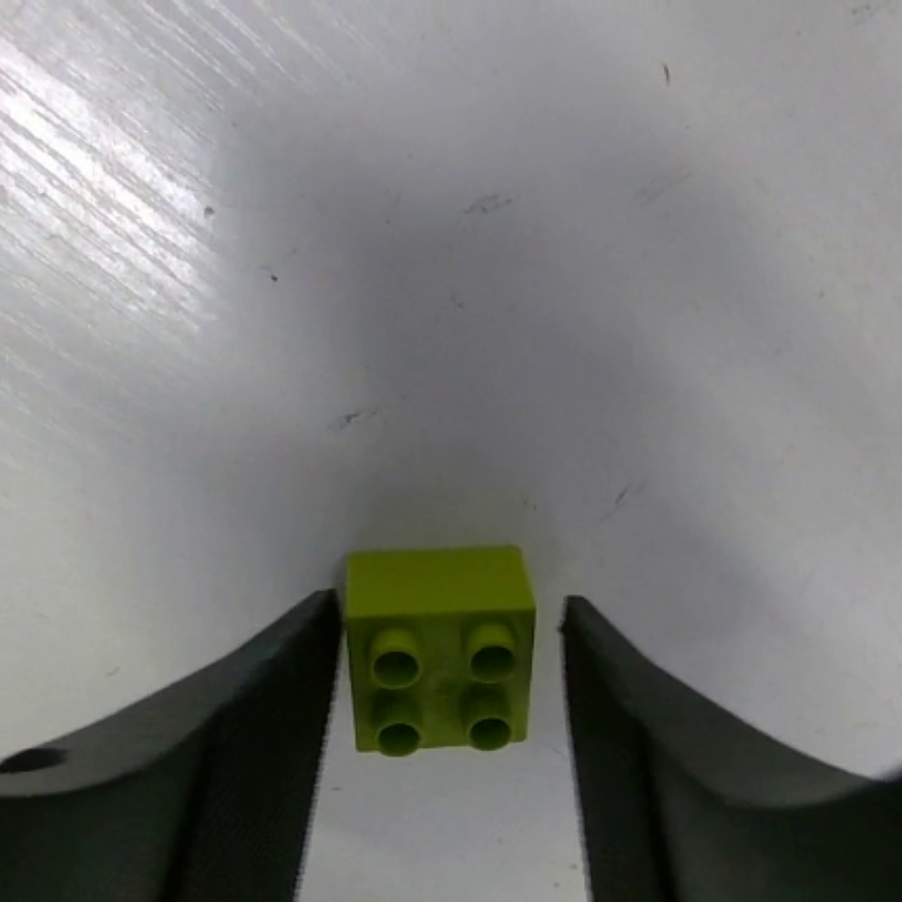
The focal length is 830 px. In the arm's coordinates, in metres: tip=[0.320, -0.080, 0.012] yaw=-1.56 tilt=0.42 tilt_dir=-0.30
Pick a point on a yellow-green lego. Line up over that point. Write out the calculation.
Yellow-green lego: pixel (442, 621)
Spot straight below the gripper: (445, 607)
Offset right in the image ≈ -0.001 m
Offset up in the image ≈ 0.007 m
Image right, in the arm's axes = (cos(yaw), sin(yaw)) = (cos(-1.56), sin(-1.56)) = (0.011, -1.000)
Image up, in the arm's axes = (-sin(yaw), cos(yaw)) = (1.000, 0.011)
Move = offset right × image right + offset up × image up = -0.001 × (0.011, -1.000) + 0.007 × (1.000, 0.011) = (0.007, 0.001) m
New position = tip + move = (0.320, -0.080) + (0.007, 0.001) = (0.327, -0.079) m
Distance to move = √(0.007² + 0.001²) = 0.007 m
Lined up to begin with (within 0.02 m)? 0.007 < 0.02, so yes
